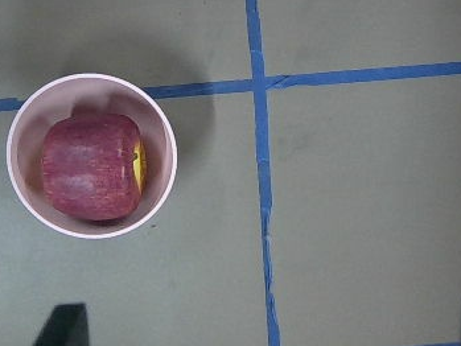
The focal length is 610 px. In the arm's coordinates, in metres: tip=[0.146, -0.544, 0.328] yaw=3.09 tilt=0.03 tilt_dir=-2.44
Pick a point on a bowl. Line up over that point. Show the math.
Bowl: at (89, 91)
Spot straight below the gripper: (234, 134)
Offset right in the image: about -0.109 m
Offset up in the image: about 0.037 m
Image right, in the arm's axes = (cos(yaw), sin(yaw)) = (cos(3.09), sin(3.09)) = (-0.999, 0.052)
Image up, in the arm's axes = (-sin(yaw), cos(yaw)) = (-0.052, -0.999)
Move = offset right * image right + offset up * image up = -0.109 * (-0.999, 0.052) + 0.037 * (-0.052, -0.999) = (0.107, -0.043) m
Target = tip + move = (0.146, -0.544) + (0.107, -0.043) = (0.253, -0.587) m
Distance to move = sqrt(0.107^2 + (-0.043)^2) = 0.115 m
Lined up before the move (within 0.02 m)? 0.115 >= 0.02, so no
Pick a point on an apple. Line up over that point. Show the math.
Apple: at (93, 155)
Spot straight below the gripper: (234, 134)
Offset right in the image: about -0.099 m
Offset up in the image: about -0.002 m
Image right, in the arm's axes = (cos(yaw), sin(yaw)) = (cos(3.09), sin(3.09)) = (-0.999, 0.052)
Image up, in the arm's axes = (-sin(yaw), cos(yaw)) = (-0.052, -0.999)
Move = offset right * image right + offset up * image up = -0.099 * (-0.999, 0.052) + (-0.002) * (-0.052, -0.999) = (0.099, -0.003) m
Target = tip + move = (0.146, -0.544) + (0.099, -0.003) = (0.245, -0.547) m
Distance to move = sqrt(0.099^2 + (-0.003)^2) = 0.099 m
Lined up before the move (within 0.02 m)? 0.099 >= 0.02, so no
